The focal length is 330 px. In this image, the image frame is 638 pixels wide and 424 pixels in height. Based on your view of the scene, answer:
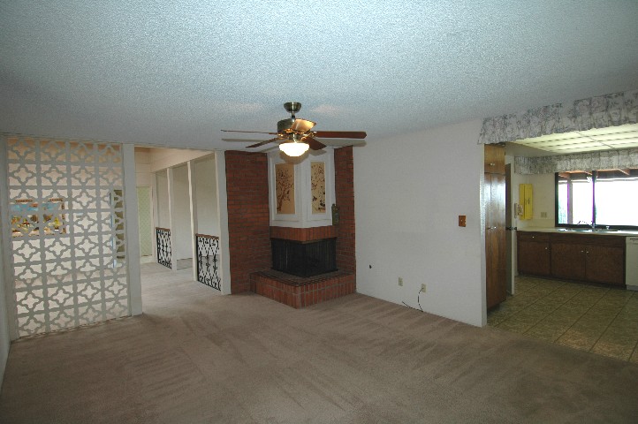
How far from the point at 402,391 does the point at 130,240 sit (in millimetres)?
3968

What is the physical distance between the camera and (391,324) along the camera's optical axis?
4.01 meters

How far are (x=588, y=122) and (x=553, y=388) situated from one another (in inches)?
91.4

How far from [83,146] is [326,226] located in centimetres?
357

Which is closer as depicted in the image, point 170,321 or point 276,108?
point 276,108

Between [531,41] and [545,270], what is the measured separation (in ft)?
17.5

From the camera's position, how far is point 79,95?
2.58 metres

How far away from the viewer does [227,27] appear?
5.37ft

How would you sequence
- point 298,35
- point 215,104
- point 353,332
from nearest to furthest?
point 298,35
point 215,104
point 353,332

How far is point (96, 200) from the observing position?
430 cm

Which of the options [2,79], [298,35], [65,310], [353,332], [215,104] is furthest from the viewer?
[65,310]

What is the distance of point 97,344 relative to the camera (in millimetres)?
3699

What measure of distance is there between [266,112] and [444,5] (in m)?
2.00

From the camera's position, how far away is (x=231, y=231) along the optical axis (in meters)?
5.48

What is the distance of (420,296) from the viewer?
14.6 ft

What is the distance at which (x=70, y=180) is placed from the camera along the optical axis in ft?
14.0

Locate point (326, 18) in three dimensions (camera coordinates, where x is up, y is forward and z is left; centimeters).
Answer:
(93, 157, -4)

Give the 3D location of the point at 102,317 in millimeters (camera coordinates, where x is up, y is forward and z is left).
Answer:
(-1422, 4430, 2909)

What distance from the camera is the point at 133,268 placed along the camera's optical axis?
15.1 ft

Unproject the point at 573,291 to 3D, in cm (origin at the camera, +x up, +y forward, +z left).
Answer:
(-125, 514, -398)

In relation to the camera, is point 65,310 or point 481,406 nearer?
point 481,406

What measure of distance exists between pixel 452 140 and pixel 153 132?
3633 millimetres
